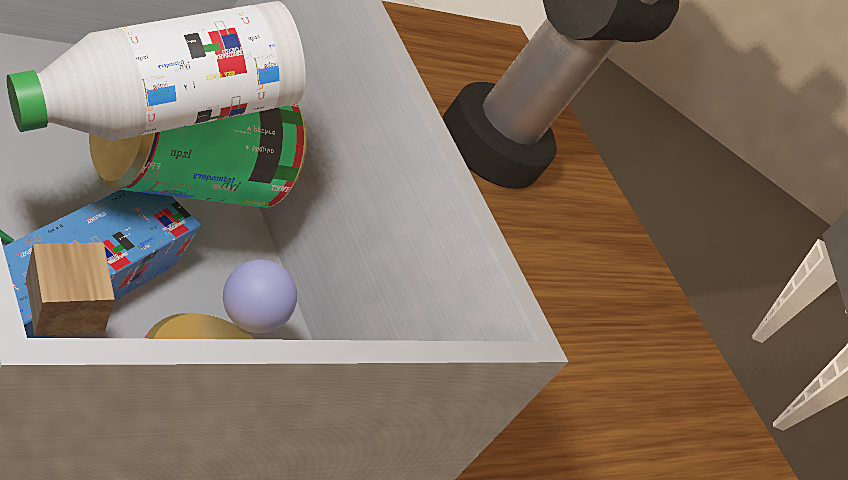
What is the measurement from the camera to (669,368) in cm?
105.5

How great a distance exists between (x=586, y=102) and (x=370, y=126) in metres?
2.340

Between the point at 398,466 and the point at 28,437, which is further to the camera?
the point at 398,466

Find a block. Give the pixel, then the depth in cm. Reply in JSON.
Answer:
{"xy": [69, 288], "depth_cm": 68.8}

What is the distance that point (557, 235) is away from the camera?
1096 millimetres

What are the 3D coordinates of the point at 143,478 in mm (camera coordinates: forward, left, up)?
(627, 129, -110)

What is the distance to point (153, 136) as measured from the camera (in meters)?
0.752

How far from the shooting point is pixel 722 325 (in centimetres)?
278.7

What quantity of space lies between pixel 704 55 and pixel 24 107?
2.729 metres

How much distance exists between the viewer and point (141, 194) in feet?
2.651

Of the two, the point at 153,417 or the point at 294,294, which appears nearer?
the point at 153,417

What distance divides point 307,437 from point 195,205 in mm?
275

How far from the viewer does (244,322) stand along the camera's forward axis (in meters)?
0.775

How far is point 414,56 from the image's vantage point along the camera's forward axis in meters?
1.164

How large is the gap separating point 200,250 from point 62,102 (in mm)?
191

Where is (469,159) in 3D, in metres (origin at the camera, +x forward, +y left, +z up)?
(1.084, -0.036, 0.064)

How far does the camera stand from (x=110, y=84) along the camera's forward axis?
2.263 feet

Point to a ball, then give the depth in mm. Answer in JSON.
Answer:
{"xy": [260, 296], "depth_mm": 768}

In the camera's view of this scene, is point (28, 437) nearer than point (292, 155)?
Yes
